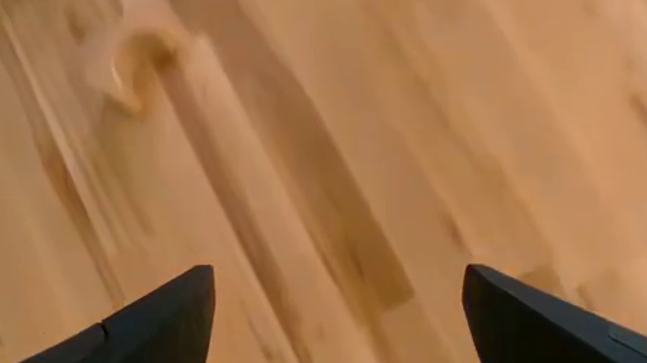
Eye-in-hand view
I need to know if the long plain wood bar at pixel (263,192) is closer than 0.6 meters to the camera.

Yes

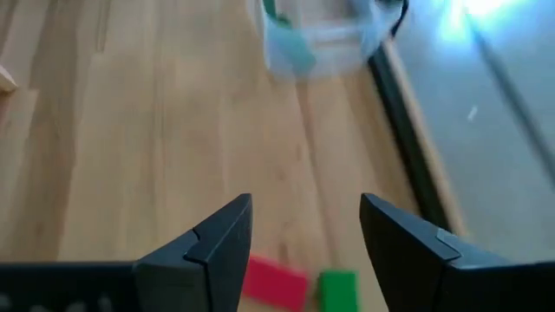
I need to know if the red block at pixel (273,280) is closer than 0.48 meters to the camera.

Yes

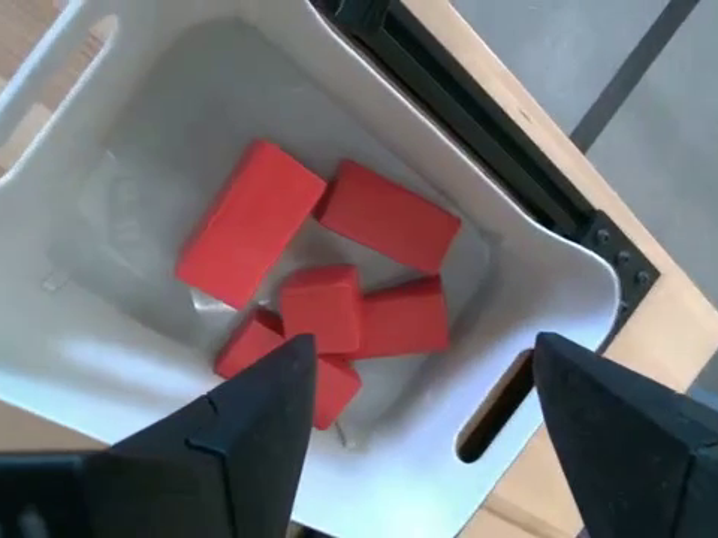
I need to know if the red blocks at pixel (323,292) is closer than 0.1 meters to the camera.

No

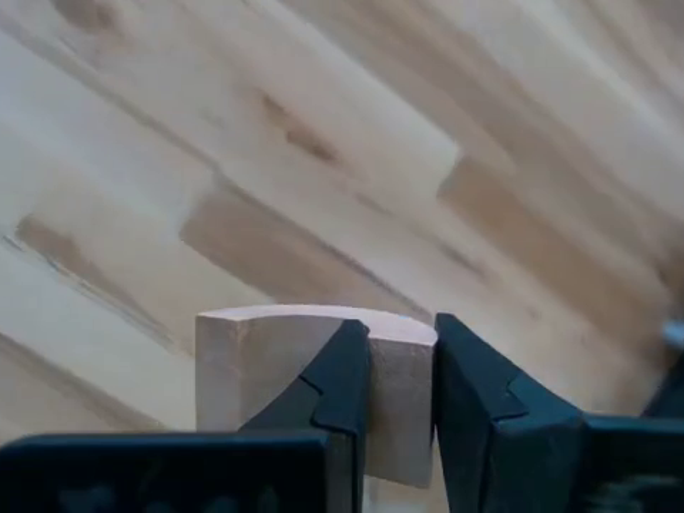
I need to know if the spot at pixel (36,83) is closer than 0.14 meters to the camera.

No

